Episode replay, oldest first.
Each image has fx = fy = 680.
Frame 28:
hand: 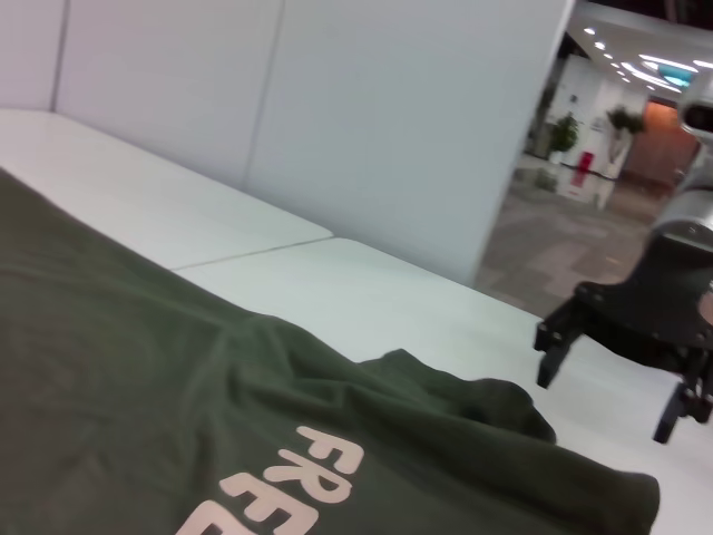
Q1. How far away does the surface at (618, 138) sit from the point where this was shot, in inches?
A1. around 246.4 inches

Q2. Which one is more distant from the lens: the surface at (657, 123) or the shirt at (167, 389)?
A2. the surface at (657, 123)

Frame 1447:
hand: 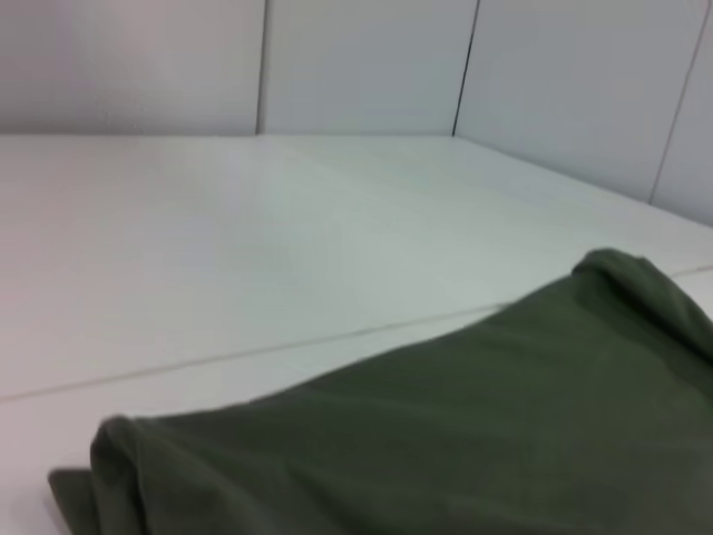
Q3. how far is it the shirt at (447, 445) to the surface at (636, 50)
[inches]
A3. around 31.8 inches

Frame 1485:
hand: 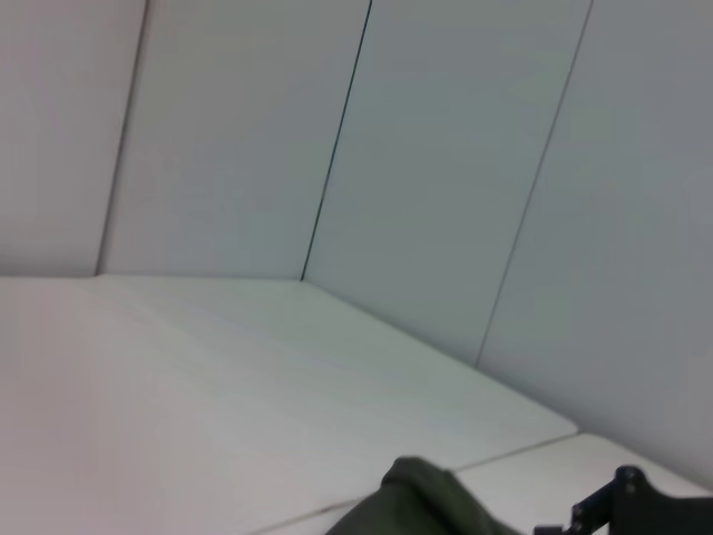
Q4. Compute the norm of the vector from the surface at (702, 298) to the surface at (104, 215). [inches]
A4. around 31.5 inches

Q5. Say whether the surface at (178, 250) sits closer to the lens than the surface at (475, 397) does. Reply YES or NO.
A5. NO

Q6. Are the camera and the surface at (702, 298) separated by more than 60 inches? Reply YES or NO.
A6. NO

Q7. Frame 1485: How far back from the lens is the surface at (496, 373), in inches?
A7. around 40.3 inches

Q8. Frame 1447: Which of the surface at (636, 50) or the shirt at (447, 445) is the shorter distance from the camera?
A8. the shirt at (447, 445)

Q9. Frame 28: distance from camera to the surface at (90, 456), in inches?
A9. around 14.5 inches

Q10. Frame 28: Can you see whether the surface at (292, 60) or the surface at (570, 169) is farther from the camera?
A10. the surface at (570, 169)

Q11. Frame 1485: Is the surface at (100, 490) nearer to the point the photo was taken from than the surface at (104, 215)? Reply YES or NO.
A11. YES

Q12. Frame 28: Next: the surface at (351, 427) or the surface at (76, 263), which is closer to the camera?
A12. the surface at (351, 427)

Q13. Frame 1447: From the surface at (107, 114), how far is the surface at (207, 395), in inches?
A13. around 25.2 inches

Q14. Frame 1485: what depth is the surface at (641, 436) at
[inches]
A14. around 34.9 inches

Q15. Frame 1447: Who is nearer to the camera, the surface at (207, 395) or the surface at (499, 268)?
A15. the surface at (207, 395)

